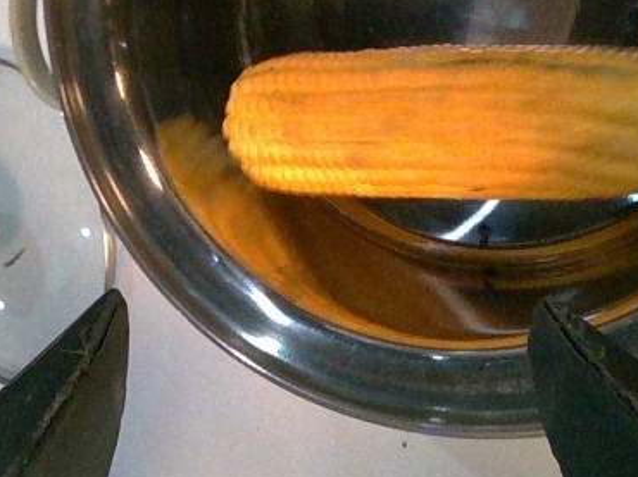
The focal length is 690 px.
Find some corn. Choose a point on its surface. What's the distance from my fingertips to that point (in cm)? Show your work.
Where the fingertips would meet: pixel (325, 319), depth ≈ 10.0 cm
Corn: pixel (433, 121), depth ≈ 20.5 cm
Forward = object depth - fingertip depth = 20.5 - 10.0 = 10.5 cm
Right of the fingertips ≈ 4.1 cm
Down from the fingertips ≈ -3.6 cm
Distance = √(forward² + right² + down²) = √(10.5² + 4.1² + (-3.6)²) = 11.8 cm
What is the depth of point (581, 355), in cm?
8.6
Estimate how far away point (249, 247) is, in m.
0.230
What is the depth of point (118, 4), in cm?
24.0
